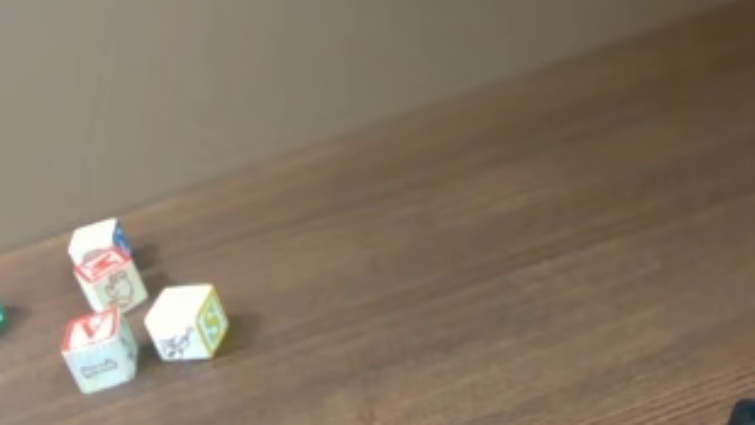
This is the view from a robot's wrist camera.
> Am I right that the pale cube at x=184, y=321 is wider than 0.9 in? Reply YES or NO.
YES.
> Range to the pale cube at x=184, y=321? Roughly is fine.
Approx. 17 in.
